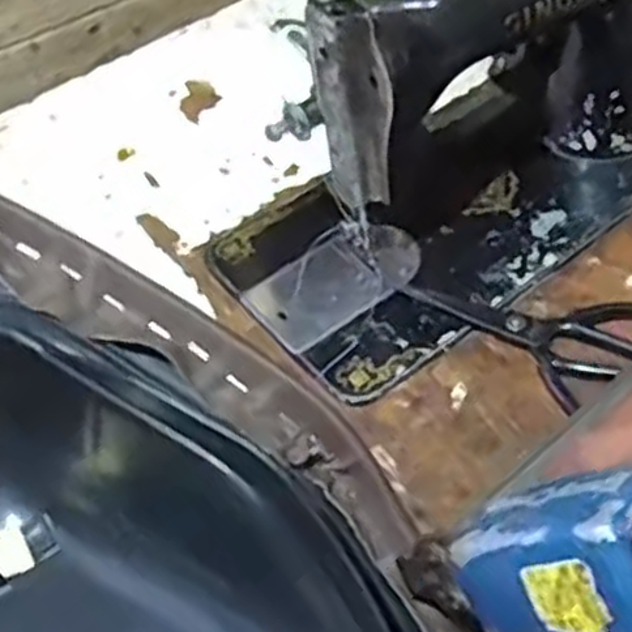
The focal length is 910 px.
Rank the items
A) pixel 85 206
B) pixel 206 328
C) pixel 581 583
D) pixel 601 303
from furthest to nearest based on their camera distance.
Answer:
pixel 85 206 > pixel 601 303 > pixel 206 328 > pixel 581 583

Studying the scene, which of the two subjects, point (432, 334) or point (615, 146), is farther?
point (615, 146)

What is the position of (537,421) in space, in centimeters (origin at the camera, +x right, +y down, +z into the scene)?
(12.6, 5.9, 51.0)

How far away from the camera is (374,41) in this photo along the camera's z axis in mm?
469

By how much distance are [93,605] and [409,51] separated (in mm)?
305

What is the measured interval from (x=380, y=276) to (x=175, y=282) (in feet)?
0.452

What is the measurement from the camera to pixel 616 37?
23.45 inches

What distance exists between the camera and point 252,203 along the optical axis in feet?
2.180

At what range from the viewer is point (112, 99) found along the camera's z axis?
76.4 cm

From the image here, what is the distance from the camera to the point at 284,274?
0.618m

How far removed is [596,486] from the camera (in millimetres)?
284

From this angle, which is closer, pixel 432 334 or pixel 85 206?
pixel 432 334

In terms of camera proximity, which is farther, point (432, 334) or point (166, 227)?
point (166, 227)

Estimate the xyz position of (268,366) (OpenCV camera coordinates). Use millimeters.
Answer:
(-18, 20, 376)

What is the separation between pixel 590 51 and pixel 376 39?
0.707 ft

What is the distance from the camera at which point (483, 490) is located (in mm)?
493

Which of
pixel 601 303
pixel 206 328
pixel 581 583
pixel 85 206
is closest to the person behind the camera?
pixel 581 583

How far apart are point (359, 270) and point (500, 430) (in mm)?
151

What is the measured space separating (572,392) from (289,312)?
0.189m

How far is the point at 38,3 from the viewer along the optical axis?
900 mm

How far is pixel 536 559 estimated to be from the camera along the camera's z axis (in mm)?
282

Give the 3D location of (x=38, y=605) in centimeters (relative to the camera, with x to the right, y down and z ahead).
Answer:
(-11.4, 12.0, 41.1)

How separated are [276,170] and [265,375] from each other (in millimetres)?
337
